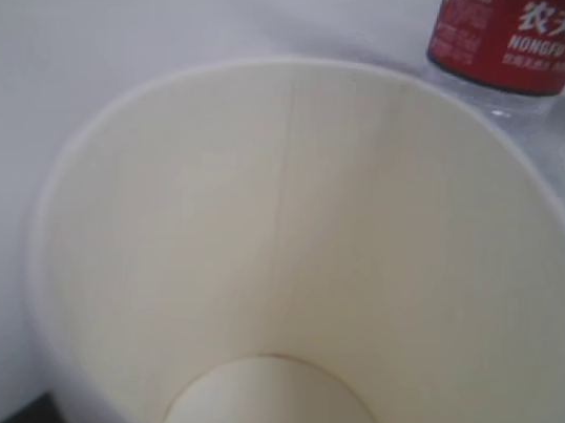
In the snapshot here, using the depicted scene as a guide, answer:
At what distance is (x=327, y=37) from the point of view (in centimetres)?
35.4

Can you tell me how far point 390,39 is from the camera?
1.210 feet

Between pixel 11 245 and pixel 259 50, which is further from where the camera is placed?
pixel 259 50

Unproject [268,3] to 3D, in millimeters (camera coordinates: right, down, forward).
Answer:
(-11, -157, 386)

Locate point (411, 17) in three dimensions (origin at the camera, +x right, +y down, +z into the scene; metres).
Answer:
(0.102, -0.154, 0.410)

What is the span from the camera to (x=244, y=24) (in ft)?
1.143

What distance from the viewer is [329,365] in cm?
15.3

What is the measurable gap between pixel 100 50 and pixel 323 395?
0.230 m

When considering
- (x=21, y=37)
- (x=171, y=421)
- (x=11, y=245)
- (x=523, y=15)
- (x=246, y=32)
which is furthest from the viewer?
(x=246, y=32)

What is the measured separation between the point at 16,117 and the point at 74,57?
0.066 metres

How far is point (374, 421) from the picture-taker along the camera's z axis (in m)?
0.146

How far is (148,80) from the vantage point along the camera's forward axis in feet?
0.893

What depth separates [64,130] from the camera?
0.746ft

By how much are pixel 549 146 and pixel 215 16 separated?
225 mm

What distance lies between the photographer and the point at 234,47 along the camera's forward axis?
319 millimetres

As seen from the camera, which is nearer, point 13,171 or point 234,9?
point 13,171

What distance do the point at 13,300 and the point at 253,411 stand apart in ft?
0.265
